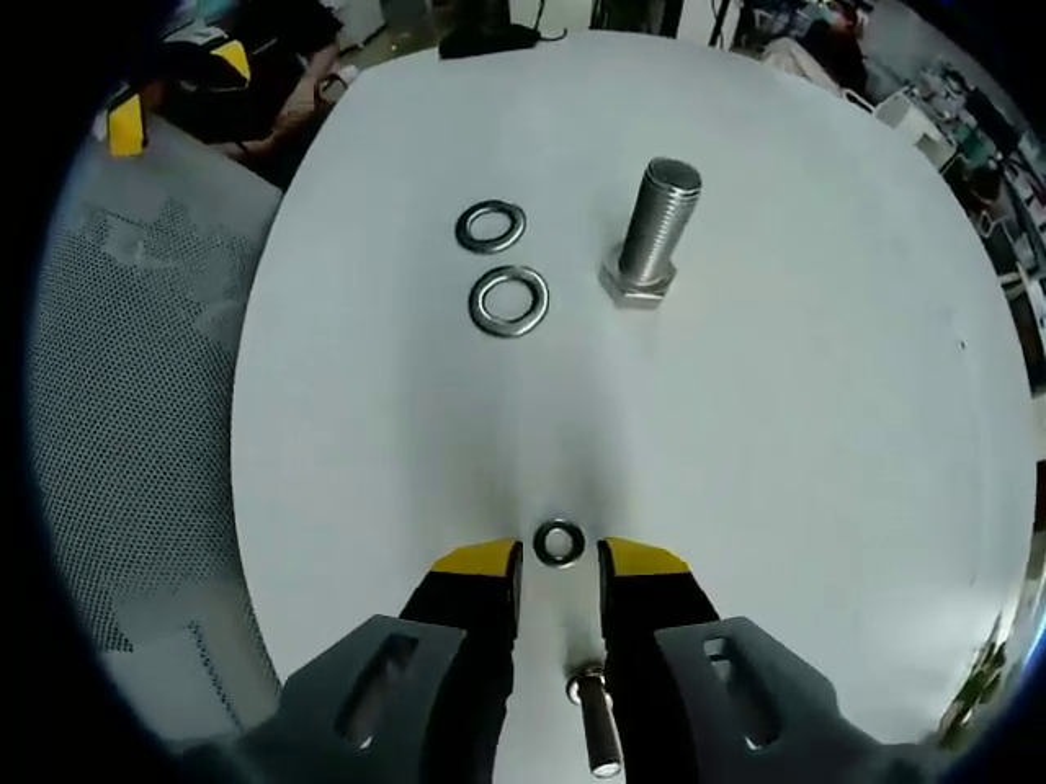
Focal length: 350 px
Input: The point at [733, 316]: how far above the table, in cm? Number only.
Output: 0.0
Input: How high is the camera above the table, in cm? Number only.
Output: 13.6
